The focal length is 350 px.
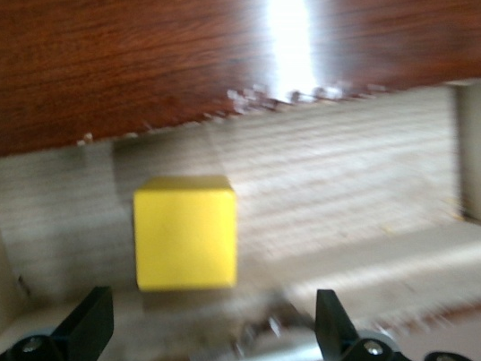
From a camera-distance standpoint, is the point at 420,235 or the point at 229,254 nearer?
the point at 229,254

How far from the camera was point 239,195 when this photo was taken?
21.9cm

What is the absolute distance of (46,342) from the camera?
11.0 centimetres

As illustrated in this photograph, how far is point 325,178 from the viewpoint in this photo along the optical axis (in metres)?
0.22

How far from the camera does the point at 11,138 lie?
11.9 cm

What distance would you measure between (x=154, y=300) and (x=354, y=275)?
116mm

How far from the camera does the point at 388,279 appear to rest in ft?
0.64

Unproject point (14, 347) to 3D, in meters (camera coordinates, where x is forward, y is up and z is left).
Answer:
(0.107, -0.052, 0.070)

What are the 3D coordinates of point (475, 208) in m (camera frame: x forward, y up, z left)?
(0.231, -0.019, -0.158)

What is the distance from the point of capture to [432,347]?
1.072 feet

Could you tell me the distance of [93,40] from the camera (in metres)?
0.12

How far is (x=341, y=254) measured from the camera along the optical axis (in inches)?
8.55

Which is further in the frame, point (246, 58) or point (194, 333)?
point (194, 333)

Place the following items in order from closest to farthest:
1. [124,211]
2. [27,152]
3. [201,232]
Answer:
[27,152] < [201,232] < [124,211]

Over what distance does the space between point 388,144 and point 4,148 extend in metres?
0.21

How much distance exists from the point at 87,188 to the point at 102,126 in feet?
0.33

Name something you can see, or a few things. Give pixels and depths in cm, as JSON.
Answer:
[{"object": "block", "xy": [186, 232], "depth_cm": 17.0}, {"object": "pale tray", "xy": [355, 178], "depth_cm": 22.5}]

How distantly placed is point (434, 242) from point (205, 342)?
0.494ft
